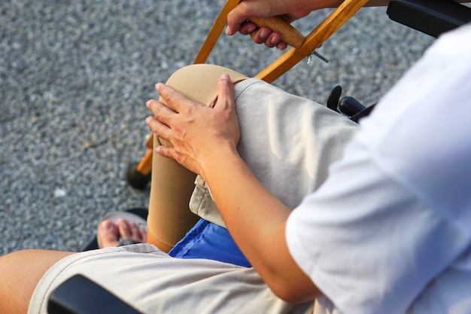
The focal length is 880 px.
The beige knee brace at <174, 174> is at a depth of one hundred forty-eight centimetres.
